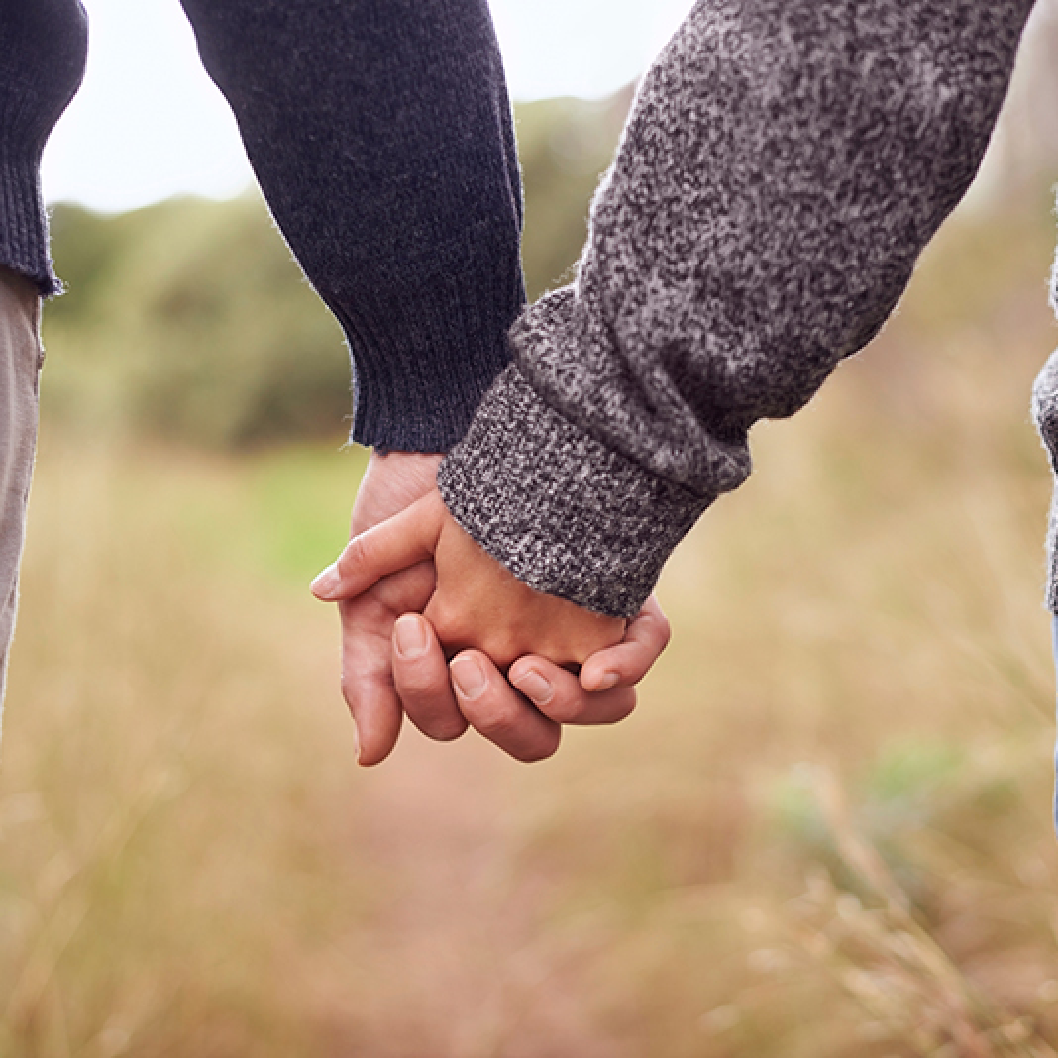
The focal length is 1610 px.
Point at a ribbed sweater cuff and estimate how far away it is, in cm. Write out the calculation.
Pixel: (563, 504)
Edges: (466, 436), (658, 571)
Apparent span = √((658 - 466)² + (571 - 436)²) = 235 px
Real span ≈ 9.5 cm
Distance from the camera = focal length × real span / apparent span = 1610 × 9.5 / 235 = 65.1 cm
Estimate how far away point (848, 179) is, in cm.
58.7
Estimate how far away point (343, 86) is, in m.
0.673
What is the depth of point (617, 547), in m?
0.652
